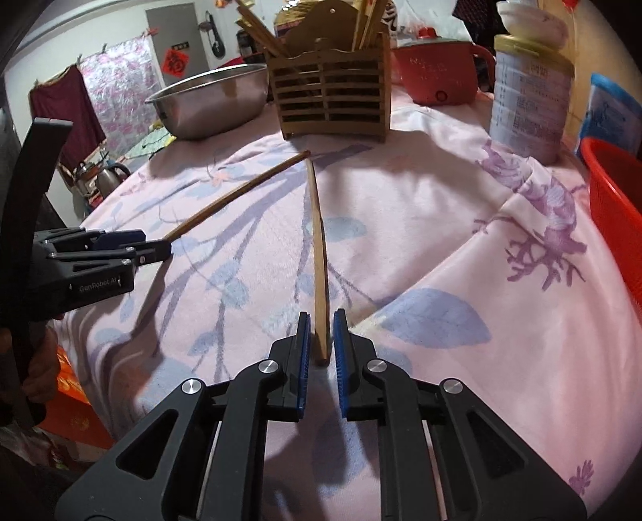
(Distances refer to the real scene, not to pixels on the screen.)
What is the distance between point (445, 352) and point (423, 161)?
199 millimetres

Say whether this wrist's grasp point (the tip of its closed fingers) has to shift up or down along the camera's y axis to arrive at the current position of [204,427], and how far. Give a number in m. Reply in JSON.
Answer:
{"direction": "down", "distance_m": 0.016}

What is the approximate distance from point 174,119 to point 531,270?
0.525 m

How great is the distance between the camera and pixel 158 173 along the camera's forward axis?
32.5 cm

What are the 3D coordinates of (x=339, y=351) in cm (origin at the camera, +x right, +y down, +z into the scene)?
(0.7, 3.8, 9.3)

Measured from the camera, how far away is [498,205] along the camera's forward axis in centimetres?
17.6

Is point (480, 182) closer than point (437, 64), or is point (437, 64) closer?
point (480, 182)

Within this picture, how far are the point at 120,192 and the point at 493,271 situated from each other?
50.6 centimetres

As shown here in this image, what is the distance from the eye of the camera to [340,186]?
8.48 inches

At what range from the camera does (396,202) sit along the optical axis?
0.628 feet

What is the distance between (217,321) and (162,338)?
0.145 ft

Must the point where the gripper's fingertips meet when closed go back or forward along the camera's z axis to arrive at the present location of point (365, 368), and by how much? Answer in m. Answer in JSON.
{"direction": "back", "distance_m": 0.052}

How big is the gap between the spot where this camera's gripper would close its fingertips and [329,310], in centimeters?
0.9

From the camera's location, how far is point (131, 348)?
0.126 m

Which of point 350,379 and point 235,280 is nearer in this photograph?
point 350,379

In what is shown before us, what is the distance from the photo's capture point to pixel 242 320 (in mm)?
137

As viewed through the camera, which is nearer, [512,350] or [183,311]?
[512,350]

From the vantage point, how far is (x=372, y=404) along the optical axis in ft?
0.216

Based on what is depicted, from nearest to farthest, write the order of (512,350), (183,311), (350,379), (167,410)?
(167,410) → (350,379) → (512,350) → (183,311)

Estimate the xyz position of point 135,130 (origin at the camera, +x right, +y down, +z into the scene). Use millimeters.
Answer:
(-1820, -1230, 1663)

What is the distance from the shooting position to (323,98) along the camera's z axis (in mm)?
253

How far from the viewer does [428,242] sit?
0.521ft

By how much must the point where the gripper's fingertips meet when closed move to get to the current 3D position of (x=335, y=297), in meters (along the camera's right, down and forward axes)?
(0.007, -0.013, 0.011)

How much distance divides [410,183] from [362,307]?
0.133 metres

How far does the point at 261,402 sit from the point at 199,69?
346.5 centimetres

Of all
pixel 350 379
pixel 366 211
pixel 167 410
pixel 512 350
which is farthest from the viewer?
pixel 366 211

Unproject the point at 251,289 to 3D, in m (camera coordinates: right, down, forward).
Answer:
(-0.045, 0.021, 0.152)
